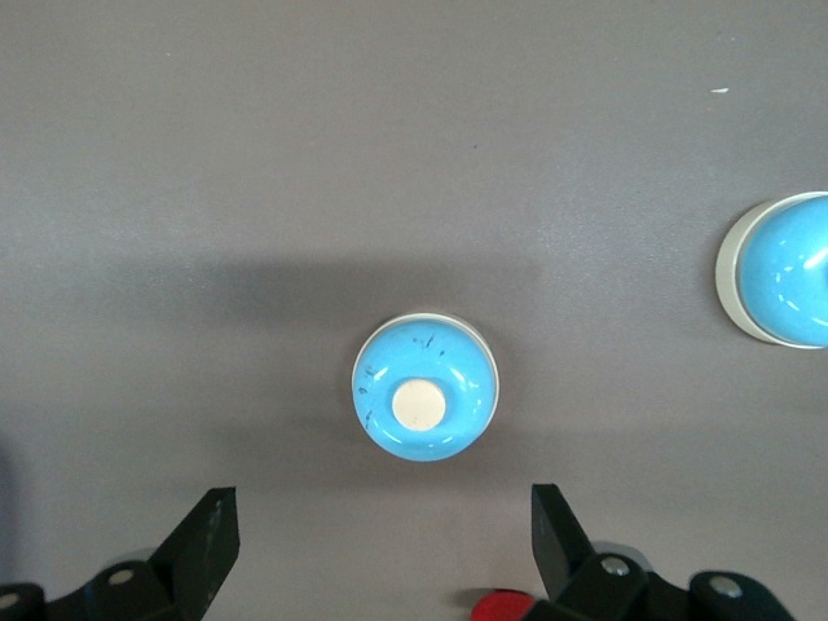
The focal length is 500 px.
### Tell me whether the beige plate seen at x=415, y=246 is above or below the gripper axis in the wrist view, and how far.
Not found

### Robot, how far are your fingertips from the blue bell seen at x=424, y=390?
About 4.1 centimeters

